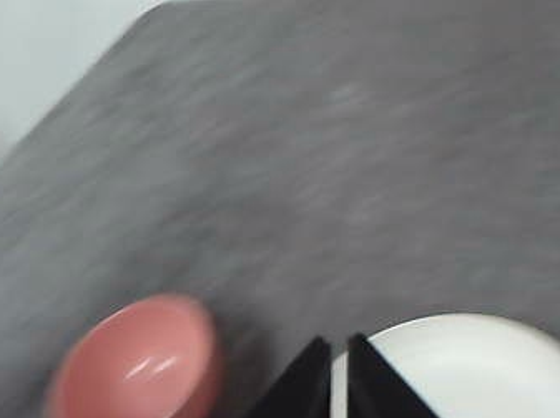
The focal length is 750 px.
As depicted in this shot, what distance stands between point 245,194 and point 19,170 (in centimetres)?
34.0

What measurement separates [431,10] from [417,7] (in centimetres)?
2.1

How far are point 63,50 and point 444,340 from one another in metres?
0.935

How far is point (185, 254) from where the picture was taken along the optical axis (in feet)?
2.195

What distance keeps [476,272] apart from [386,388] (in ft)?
1.447

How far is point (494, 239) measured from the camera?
538mm

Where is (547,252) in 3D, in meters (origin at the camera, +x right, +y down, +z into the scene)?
(0.186, 0.031, 0.510)

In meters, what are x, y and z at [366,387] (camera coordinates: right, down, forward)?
(0.012, 0.024, 0.102)

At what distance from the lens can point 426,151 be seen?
2.071 ft

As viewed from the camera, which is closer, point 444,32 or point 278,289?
point 278,289

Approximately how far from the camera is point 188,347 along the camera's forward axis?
561 millimetres

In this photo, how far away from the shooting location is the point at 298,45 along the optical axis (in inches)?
33.11

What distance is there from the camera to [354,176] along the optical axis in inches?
25.47

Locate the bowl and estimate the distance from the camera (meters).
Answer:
(137,375), 0.572 meters

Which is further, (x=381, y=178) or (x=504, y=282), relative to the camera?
(x=381, y=178)

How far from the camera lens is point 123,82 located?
949mm

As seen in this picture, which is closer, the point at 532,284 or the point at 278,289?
the point at 532,284

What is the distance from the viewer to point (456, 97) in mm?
664
